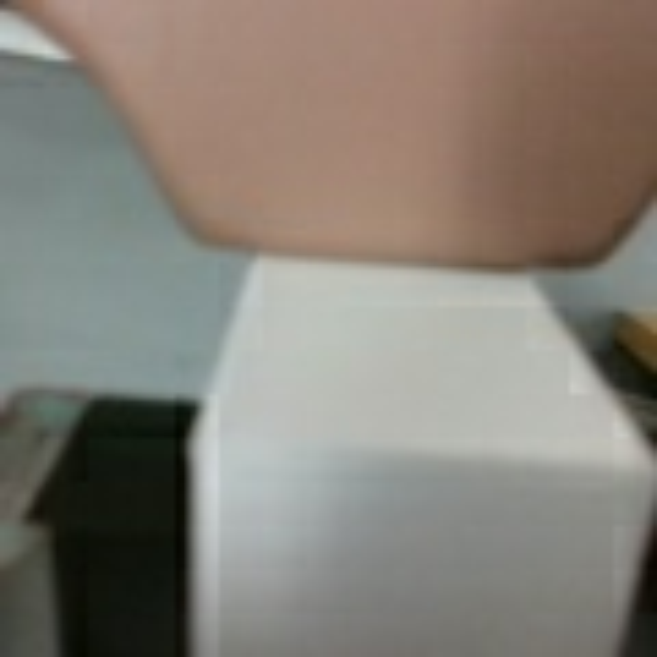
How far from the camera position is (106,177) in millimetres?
343

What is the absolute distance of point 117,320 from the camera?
1.180ft

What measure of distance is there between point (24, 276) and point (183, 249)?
6.9 cm

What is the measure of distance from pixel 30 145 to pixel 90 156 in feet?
0.079

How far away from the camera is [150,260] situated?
0.352 meters

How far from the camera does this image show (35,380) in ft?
1.206

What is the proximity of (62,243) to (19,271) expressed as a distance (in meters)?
0.022

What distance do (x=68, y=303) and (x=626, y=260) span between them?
238mm

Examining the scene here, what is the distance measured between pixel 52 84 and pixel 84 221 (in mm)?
54

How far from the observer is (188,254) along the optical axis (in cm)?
35.1

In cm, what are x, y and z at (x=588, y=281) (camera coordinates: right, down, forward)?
(9.9, -3.1, 35.4)

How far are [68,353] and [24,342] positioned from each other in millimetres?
19

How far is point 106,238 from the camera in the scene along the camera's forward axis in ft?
1.149

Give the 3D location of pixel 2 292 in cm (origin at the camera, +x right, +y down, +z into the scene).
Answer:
(-15.0, -2.6, 35.6)

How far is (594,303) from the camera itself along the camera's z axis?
0.357 m

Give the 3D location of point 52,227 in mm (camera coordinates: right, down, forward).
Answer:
(-126, -53, 348)

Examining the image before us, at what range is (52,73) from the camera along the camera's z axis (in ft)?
1.094

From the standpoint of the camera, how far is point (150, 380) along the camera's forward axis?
367mm
